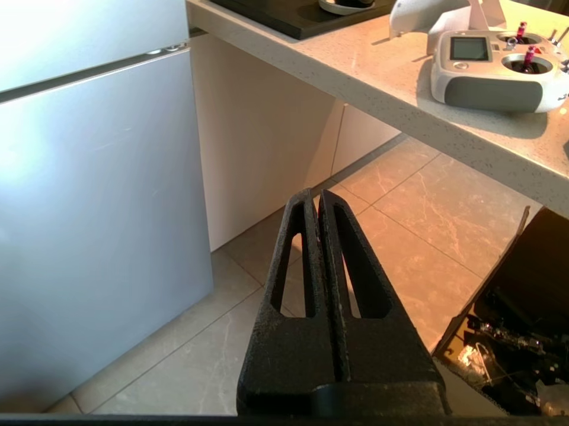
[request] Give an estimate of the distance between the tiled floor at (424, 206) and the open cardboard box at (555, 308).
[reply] 62.0 cm
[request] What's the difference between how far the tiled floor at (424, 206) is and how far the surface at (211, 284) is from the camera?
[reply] 44.7 cm
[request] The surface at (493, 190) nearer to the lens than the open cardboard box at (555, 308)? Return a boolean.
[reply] False
